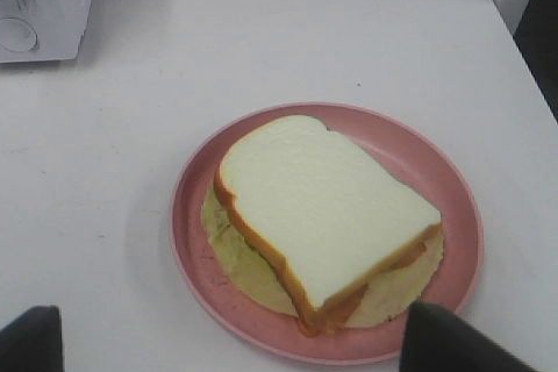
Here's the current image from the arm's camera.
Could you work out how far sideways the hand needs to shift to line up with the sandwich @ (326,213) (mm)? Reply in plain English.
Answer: With respect to the gripper tips, the lateral displacement of the sandwich @ (326,213) is 65 mm right.
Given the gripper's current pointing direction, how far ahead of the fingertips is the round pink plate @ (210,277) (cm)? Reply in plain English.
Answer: The along-axis distance from the fingertips to the round pink plate @ (210,277) works out to 25.1 cm.
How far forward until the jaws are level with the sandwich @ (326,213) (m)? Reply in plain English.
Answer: For the fingertips to be even with the sandwich @ (326,213), the arm must advance 0.238 m.
